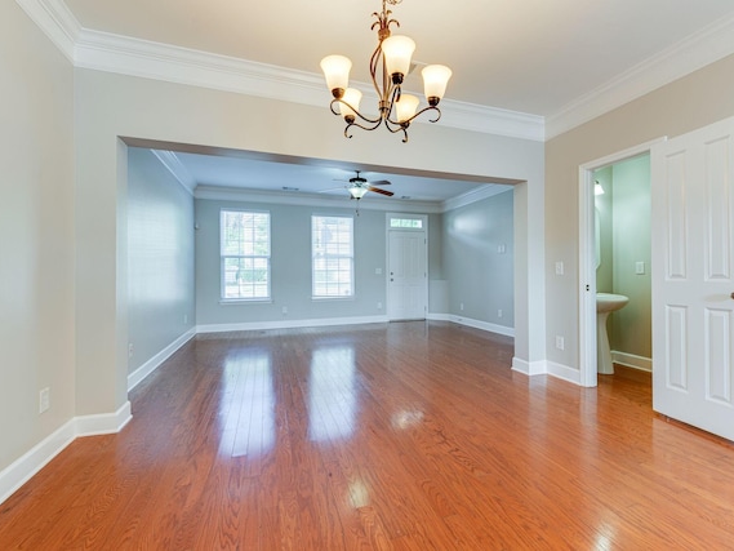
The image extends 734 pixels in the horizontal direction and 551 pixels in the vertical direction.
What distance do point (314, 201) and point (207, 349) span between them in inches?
134

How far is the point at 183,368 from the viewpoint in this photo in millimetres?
4055

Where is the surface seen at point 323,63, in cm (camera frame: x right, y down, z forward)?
(-23, -113, 187)

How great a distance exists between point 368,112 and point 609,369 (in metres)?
3.59

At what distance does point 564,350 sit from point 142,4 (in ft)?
14.1

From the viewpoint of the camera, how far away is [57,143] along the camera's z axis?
222 centimetres

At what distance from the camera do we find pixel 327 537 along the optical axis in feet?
4.61

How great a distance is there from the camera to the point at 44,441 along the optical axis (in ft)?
6.82

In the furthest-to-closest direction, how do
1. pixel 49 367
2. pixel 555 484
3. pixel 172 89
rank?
pixel 172 89
pixel 49 367
pixel 555 484

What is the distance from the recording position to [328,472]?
6.14 ft

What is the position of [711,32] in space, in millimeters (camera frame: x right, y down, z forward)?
(2280, -1603, 2173)

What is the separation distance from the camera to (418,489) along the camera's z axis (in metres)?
1.69

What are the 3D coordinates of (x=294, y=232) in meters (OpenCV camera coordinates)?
(-1.40, -0.84, 6.89)

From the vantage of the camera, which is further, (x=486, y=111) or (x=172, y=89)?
(x=486, y=111)

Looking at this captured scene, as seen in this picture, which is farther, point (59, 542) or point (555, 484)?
point (555, 484)

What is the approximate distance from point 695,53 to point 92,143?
13.8 ft

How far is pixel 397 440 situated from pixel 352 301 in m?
5.15

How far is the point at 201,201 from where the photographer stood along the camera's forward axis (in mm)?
6421

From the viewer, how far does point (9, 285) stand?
1822mm

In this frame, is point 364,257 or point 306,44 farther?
point 364,257

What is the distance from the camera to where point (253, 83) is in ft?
9.07

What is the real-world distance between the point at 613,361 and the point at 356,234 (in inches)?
195

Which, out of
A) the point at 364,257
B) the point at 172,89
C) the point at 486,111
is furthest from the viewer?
the point at 364,257
